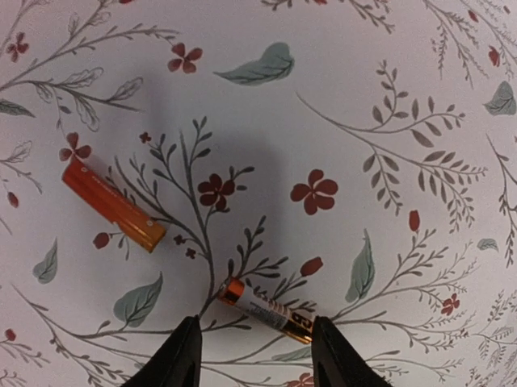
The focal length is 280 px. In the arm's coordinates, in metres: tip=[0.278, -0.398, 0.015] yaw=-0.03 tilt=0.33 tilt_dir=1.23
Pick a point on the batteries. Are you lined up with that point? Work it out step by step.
Batteries: pixel (266, 310)
Where the gripper would land: (255, 325)
Offset right in the image ≈ 0.004 m
Offset up in the image ≈ 0.007 m
Image right, in the arm's axes = (cos(yaw), sin(yaw)) = (cos(-0.03), sin(-0.03)) = (1.000, -0.030)
Image up, in the arm's axes = (-sin(yaw), cos(yaw)) = (0.030, 1.000)
Move = offset right × image right + offset up × image up = 0.004 × (1.000, -0.030) + 0.007 × (0.030, 1.000) = (0.004, 0.007) m
Target = tip + move = (0.278, -0.398) + (0.004, 0.007) = (0.282, -0.391) m
Distance to move = √(0.004² + 0.007²) = 0.008 m
Lined up (within 0.02 m)? 0.008 < 0.02, so yes
